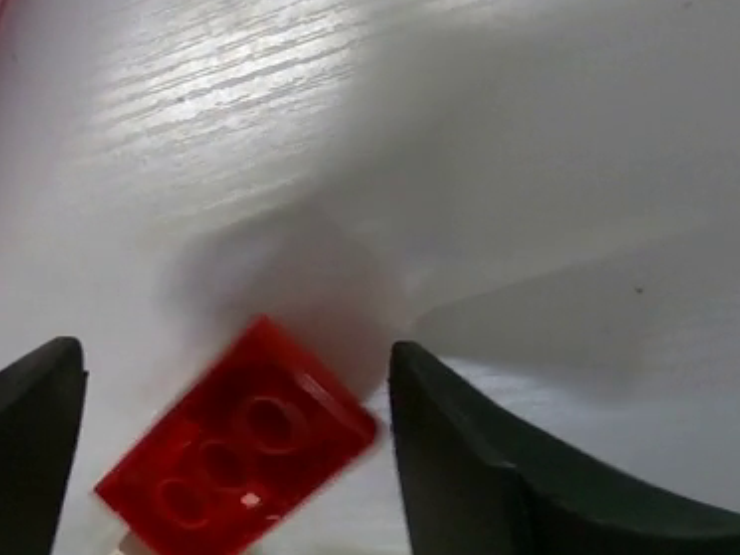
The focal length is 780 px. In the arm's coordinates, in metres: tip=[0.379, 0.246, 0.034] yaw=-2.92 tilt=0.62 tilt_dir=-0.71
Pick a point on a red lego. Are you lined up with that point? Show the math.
Red lego: pixel (267, 424)
Where the gripper would land if lowered straight down: (236, 356)
Offset right in the picture ≈ 0.007 m
Offset up in the picture ≈ -0.013 m
Picture right, in the arm's axes = (cos(yaw), sin(yaw)) = (cos(-2.92), sin(-2.92)) = (-0.976, -0.220)
Picture up, in the arm's axes = (-sin(yaw), cos(yaw)) = (0.220, -0.976)
Move = offset right × picture right + offset up × picture up = 0.007 × (-0.976, -0.220) + (-0.013) × (0.220, -0.976) = (-0.010, 0.011) m
Goal = tip + move = (0.379, 0.246) + (-0.010, 0.011) = (0.369, 0.257) m
Length of the move = √((-0.010)² + 0.011²) = 0.015 m
Lined up (within 0.02 m)? 0.015 < 0.02, so yes
